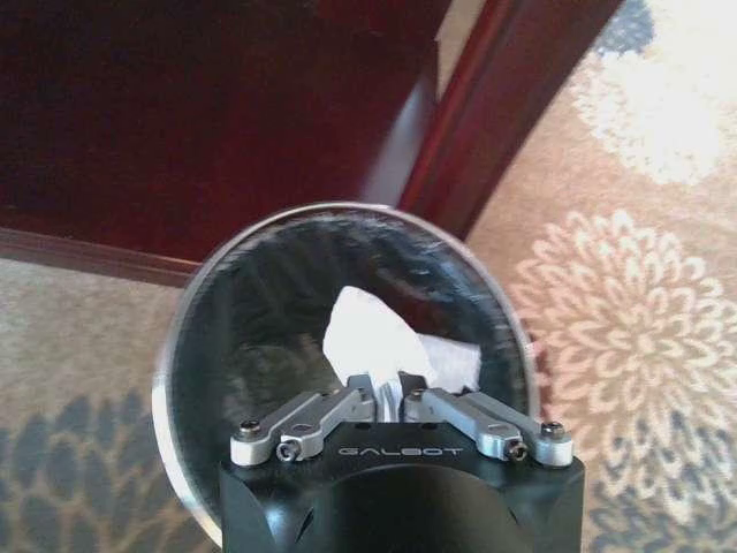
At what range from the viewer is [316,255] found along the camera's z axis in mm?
347

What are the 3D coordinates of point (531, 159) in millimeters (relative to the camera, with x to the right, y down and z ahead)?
(284, -204, 764)

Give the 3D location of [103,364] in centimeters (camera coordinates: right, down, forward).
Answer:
(-28.0, 9.1, 48.0)

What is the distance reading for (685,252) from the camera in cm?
76.2

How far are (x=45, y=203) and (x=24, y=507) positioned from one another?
294mm

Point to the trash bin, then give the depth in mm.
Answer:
(185, 334), 258 mm

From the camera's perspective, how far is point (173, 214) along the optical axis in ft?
1.605

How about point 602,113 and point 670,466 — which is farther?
point 602,113

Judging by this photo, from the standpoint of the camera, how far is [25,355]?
1.521ft

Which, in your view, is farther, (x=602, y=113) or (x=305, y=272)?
(x=602, y=113)

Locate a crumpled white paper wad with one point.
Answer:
[374,336]

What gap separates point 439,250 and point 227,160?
321 millimetres

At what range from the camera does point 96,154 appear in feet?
1.614

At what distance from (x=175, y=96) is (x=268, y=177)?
0.157 m

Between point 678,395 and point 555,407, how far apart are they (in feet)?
0.682

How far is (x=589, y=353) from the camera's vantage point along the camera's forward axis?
63.5cm

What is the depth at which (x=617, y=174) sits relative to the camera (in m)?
0.800

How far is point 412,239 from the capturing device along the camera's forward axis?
12.84 inches

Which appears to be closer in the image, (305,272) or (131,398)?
(305,272)
